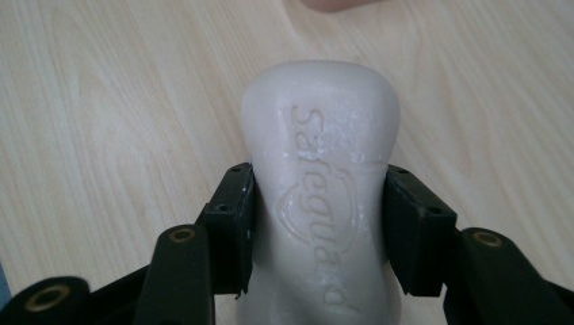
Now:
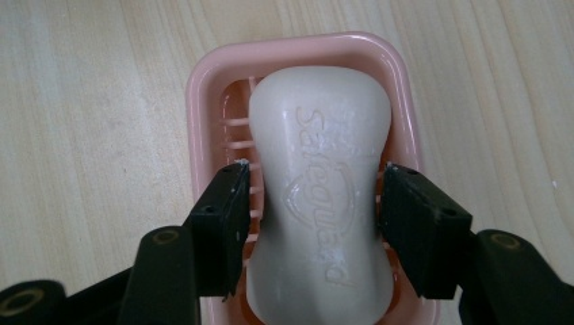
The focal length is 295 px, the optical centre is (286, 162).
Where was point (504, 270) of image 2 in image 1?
on the gripper
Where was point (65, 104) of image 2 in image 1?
out of view
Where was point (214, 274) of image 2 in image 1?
on the gripper
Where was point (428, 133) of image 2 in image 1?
out of view
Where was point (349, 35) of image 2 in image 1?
out of view
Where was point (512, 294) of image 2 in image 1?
on the gripper
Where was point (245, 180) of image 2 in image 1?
on the gripper
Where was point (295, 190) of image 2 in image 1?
moved
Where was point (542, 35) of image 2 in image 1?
out of view
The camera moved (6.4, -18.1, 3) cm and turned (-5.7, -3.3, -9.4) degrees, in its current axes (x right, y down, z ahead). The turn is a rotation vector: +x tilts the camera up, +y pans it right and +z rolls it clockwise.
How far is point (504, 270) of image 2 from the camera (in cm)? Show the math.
In image 1: it moves with the camera, so can't triangulate
Estimated depth ≈ 5.4 cm
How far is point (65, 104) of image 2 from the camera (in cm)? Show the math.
In image 1: out of view, so can't triangulate
Estimated depth ≈ 14.3 cm
